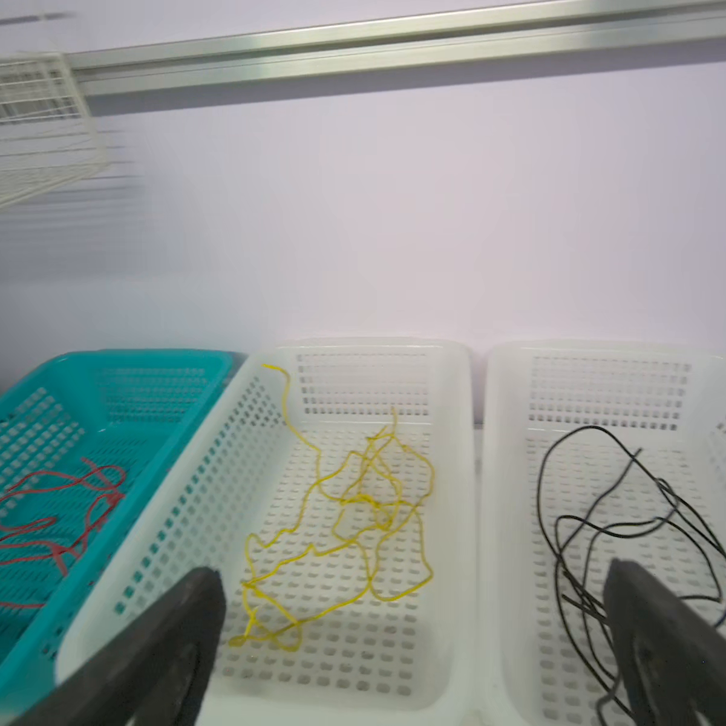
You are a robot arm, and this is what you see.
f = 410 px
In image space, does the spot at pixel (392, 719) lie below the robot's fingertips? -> yes
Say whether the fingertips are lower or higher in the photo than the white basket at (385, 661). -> higher
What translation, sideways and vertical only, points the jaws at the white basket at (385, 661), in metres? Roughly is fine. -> left: 0.02 metres and down: 0.27 metres
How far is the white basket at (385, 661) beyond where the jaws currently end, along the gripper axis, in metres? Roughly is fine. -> 0.12 metres
